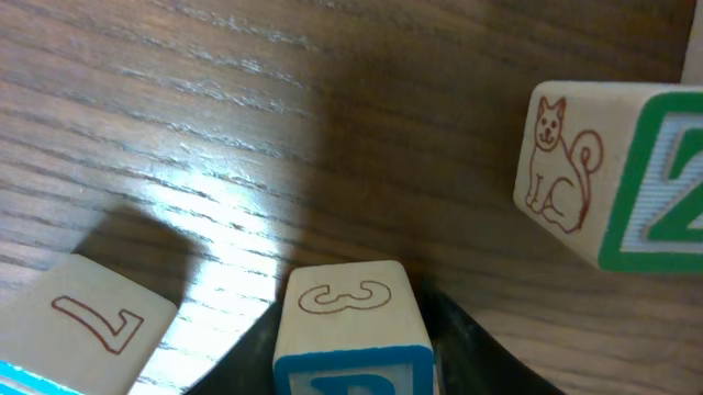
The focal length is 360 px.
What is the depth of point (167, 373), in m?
0.103
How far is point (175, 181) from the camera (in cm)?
8.2
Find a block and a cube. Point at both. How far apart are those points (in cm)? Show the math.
Block: pixel (353, 343), depth ≈ 6.5 cm
Cube: pixel (609, 181), depth ≈ 5.6 cm
Gap across the image ≈ 5.0 cm
Depth gap = 6.5 − 5.6 = 0.9 cm
Straight-line distance = √(gap across the image² + depth gap²) = √(5.0² + 0.9²) = 5.1 cm
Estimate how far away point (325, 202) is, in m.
0.086
